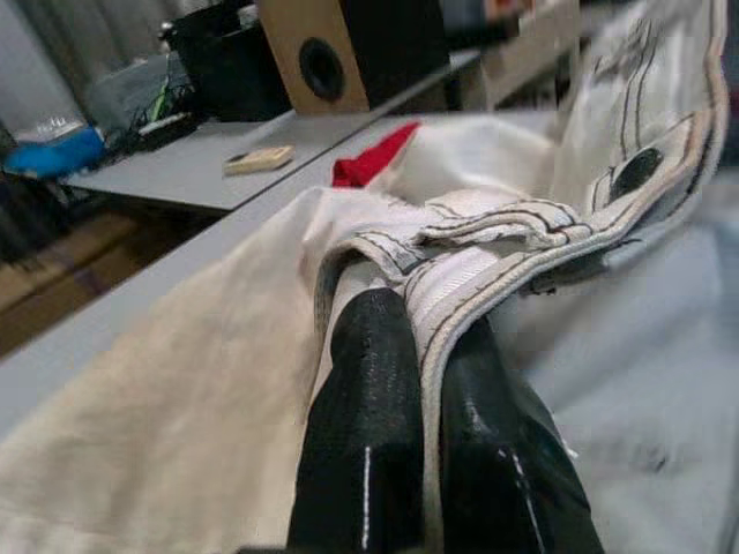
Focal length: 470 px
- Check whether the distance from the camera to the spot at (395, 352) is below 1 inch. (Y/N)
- N
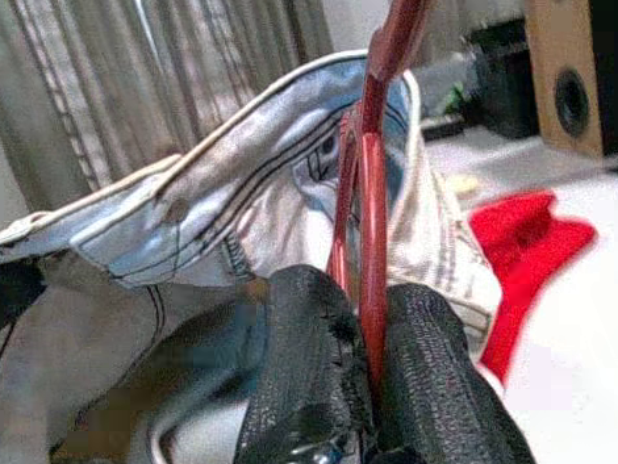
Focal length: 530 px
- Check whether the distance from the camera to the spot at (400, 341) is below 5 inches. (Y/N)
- Y
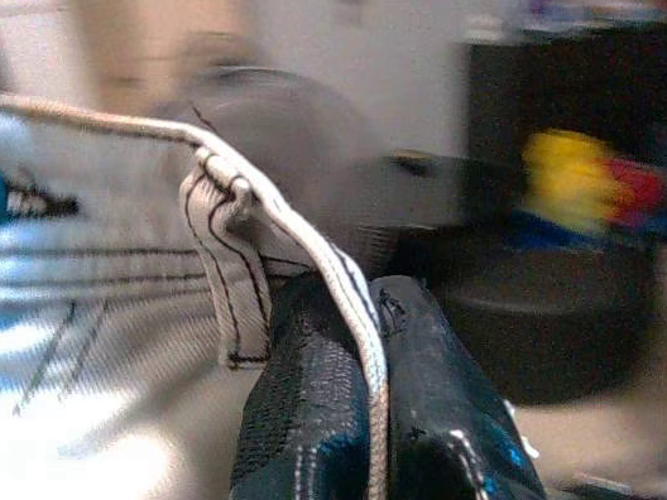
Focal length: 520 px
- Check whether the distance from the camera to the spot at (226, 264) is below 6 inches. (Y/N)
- Y
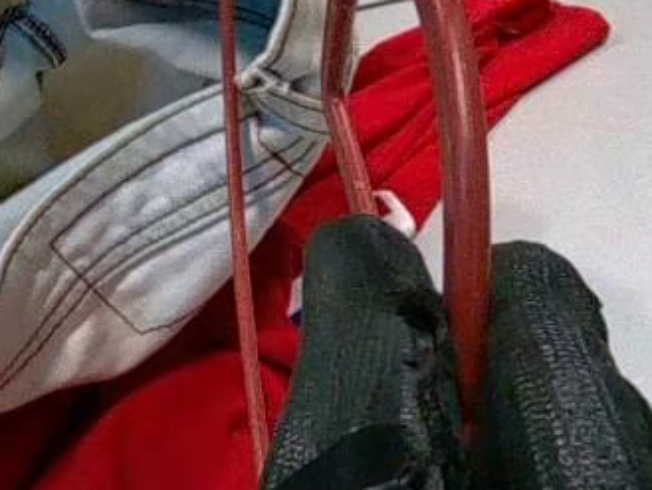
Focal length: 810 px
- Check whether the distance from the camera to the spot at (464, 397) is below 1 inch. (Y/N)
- N
